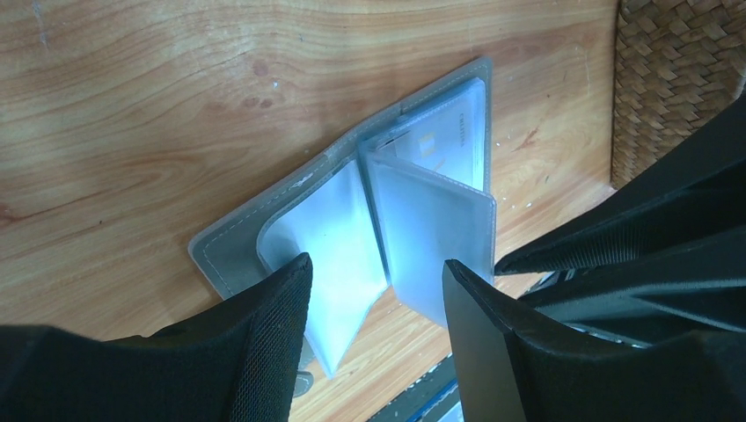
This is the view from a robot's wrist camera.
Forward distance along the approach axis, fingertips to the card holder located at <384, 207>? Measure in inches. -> 1.1
